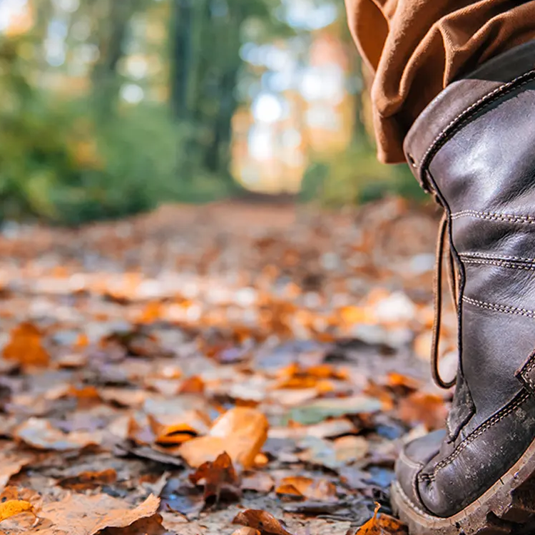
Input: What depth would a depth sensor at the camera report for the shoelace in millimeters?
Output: In this image, the depth of the shoelace is roughly 515 millimetres.
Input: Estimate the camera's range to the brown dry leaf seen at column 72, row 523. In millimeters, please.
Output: The camera's distance to the brown dry leaf seen at column 72, row 523 comes out to 469 millimetres.
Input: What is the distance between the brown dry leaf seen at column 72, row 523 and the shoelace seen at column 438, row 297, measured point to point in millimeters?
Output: The distance from the brown dry leaf seen at column 72, row 523 to the shoelace seen at column 438, row 297 is 241 millimetres.
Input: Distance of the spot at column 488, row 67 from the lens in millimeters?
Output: Seen from the camera, the spot at column 488, row 67 lies at a depth of 454 millimetres.
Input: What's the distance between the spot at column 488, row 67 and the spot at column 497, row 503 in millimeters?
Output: The direct distance between the spot at column 488, row 67 and the spot at column 497, row 503 works out to 224 millimetres.
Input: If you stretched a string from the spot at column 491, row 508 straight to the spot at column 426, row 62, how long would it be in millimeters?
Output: Measured point to point, the spot at column 491, row 508 and the spot at column 426, row 62 are 243 millimetres apart.
